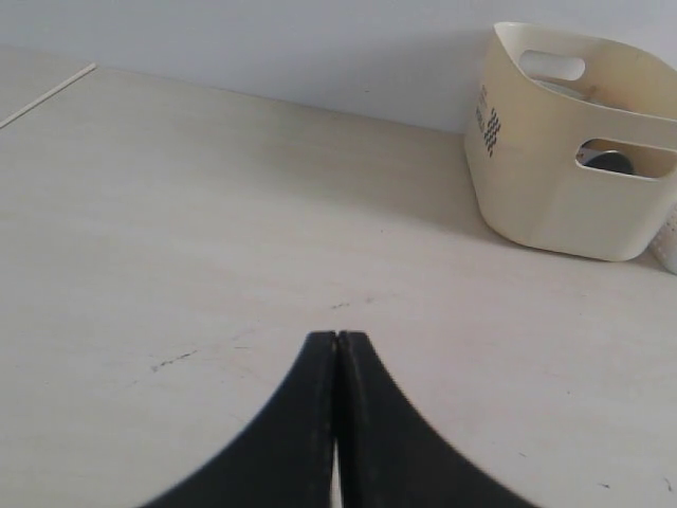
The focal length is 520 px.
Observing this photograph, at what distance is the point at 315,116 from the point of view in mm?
646

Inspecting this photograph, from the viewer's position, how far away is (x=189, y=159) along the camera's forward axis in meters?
0.518

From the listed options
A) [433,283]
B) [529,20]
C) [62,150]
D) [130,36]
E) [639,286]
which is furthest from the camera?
[130,36]

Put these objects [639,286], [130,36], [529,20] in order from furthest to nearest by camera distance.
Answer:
[130,36]
[529,20]
[639,286]

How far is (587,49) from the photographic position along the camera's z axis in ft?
1.933

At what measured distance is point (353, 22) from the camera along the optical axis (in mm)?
608

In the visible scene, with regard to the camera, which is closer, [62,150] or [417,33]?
[62,150]

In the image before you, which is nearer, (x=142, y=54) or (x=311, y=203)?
(x=311, y=203)

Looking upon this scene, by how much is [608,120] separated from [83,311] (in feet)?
1.288

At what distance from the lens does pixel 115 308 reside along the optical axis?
349 millimetres

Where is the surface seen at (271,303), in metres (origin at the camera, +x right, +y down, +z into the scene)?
(-0.047, 0.052, 0.373)

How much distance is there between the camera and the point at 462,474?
0.066 metres

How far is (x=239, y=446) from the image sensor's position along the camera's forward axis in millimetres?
72

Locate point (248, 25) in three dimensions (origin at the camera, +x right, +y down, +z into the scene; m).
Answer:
(-0.105, -0.243, 0.624)

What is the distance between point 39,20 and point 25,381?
0.533 m

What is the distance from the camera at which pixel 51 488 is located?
0.827 ft

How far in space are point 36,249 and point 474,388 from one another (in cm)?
32.4

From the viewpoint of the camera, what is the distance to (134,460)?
26.9cm

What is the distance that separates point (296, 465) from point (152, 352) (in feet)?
0.928

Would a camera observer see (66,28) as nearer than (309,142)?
No

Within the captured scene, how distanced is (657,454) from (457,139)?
421 mm

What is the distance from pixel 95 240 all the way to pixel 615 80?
0.555m

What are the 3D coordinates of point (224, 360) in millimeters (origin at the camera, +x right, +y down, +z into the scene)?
(-70, 81, 327)
